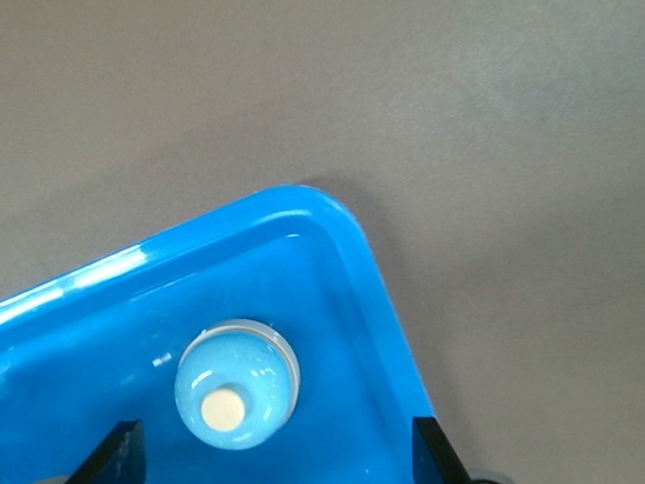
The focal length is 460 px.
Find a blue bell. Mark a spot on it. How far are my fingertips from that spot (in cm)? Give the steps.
Where the fingertips would meet: pixel (277, 426), depth ≈ 16.4 cm
Blue bell: pixel (231, 383), depth ≈ 21.0 cm
Forward = object depth − fingertip depth = 21.0 − 16.4 = 4.6 cm
Right of the fingertips ≈ -2.4 cm
Down from the fingertips ≈ -0.3 cm
Distance = √(forward² + right² + down²) = √(4.6² + (-2.4)² + (-0.3)²) = 5.2 cm
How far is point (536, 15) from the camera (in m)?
0.22
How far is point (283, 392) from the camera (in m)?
0.22
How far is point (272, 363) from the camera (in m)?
0.22
